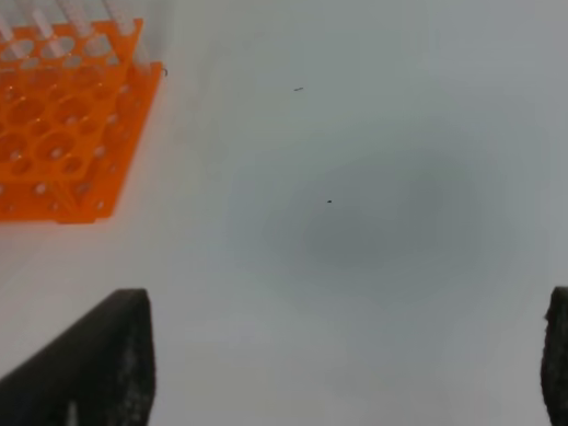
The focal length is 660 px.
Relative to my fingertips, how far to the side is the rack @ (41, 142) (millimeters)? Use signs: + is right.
-201
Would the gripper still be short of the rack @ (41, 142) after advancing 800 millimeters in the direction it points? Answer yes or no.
No.
